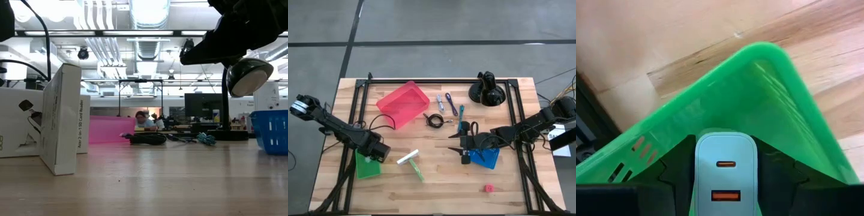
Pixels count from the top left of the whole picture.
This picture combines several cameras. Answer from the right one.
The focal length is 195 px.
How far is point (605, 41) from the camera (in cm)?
11.0
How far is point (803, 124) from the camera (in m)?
0.123
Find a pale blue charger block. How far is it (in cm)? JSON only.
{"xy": [724, 171], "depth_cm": 8.1}
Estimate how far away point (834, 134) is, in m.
0.127
